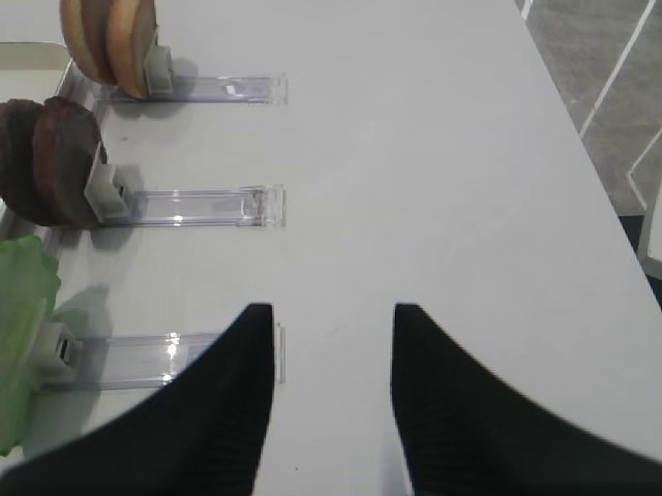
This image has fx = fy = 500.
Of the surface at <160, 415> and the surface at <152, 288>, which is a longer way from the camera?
the surface at <152, 288>

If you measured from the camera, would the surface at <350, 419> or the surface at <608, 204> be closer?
the surface at <350, 419>

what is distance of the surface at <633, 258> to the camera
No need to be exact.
0.39 m

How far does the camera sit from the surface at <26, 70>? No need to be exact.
0.45 m

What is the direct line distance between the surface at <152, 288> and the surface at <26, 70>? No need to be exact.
0.26 m

